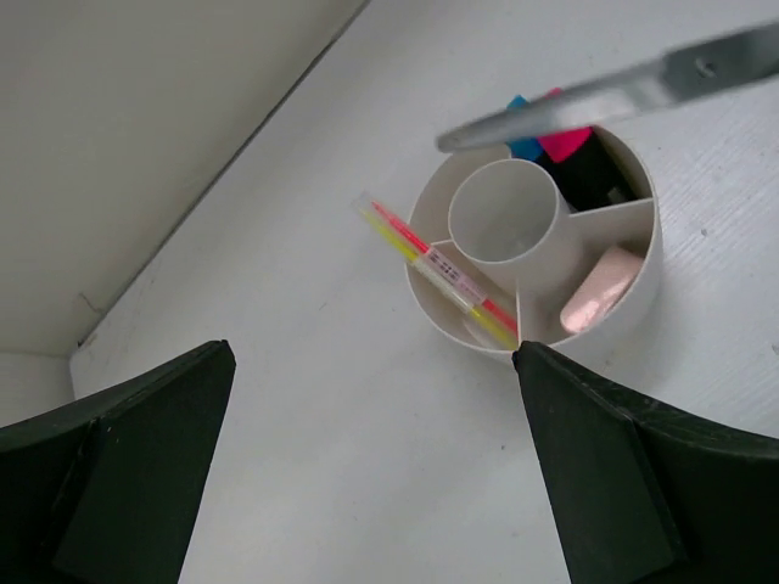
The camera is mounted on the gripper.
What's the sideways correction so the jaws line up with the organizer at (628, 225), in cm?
Right: 13.6 cm.
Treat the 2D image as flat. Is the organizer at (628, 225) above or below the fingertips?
Above.
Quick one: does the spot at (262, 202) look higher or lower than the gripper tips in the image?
Higher.
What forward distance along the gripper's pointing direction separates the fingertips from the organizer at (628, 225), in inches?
About 4.5 in.
